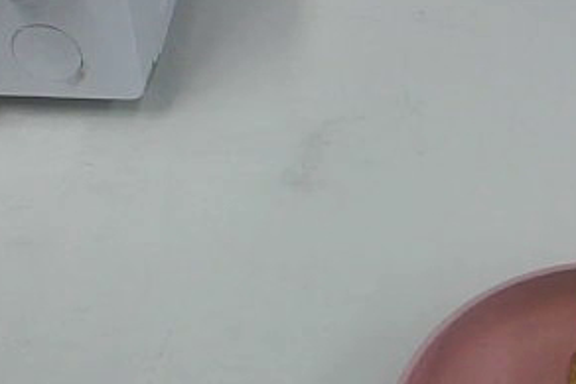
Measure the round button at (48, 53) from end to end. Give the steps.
Actual span ≈ 3.5 cm
Edge pixels: (23, 28), (73, 78)
Span in pixels = √((73 − 23)² + (78 − 28)²) = 71 px
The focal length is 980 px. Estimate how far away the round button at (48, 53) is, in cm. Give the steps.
Depth = focal length × actual span / span in pixels = 980 × 3.5 / 71 = 48.3 cm
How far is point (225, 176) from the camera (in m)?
0.51
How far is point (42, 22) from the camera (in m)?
0.49
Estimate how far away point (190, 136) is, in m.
0.53
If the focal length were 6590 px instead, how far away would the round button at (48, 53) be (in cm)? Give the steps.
Depth = focal length × actual span / span in pixels = 6590 × 3.5 / 71 = 324.9 cm
